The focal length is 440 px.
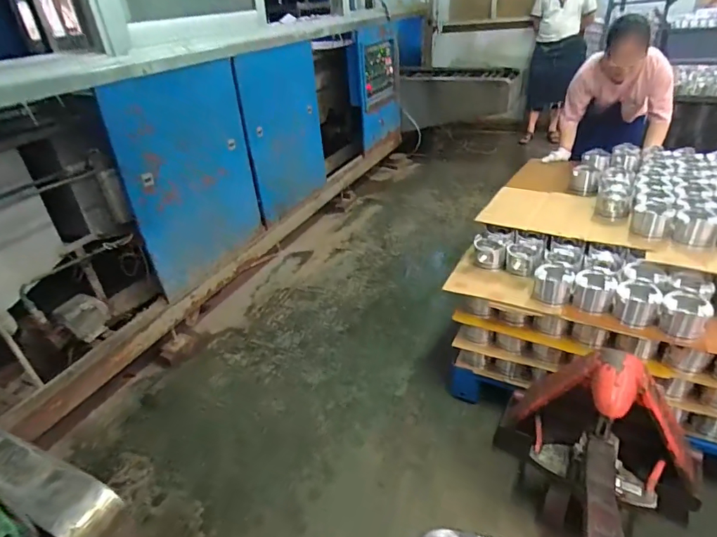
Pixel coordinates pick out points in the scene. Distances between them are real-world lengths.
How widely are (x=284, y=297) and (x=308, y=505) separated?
113.8 cm

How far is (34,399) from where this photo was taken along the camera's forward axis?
4.977ft

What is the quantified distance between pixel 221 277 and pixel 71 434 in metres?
0.862

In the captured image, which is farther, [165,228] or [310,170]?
[310,170]

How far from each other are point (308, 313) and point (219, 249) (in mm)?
523

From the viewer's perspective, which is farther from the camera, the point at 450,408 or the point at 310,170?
the point at 310,170

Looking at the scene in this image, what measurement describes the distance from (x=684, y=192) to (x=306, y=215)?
187.0 cm

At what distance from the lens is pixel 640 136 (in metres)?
2.138

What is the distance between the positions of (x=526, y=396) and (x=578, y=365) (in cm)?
23.5

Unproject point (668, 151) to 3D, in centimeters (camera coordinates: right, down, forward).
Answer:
(130.0, -49.1, 186.0)

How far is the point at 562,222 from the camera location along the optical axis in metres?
1.609

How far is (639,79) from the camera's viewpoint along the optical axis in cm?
193.8

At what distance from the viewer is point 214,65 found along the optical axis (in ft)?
5.876

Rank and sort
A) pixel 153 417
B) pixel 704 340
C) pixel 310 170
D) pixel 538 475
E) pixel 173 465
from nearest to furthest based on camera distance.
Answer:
pixel 704 340 → pixel 538 475 → pixel 173 465 → pixel 153 417 → pixel 310 170

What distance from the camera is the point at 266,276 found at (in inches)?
95.97

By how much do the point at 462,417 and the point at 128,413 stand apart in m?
1.282

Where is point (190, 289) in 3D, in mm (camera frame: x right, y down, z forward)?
(-756, 96, 1988)

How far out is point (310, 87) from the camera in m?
2.391

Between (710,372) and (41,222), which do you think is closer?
(710,372)

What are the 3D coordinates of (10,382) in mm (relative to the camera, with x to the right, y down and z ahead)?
(-1225, 400, 1561)

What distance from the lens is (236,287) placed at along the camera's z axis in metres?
2.297

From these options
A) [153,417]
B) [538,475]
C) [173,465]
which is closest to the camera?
[538,475]

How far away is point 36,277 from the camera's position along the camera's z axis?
5.253 ft
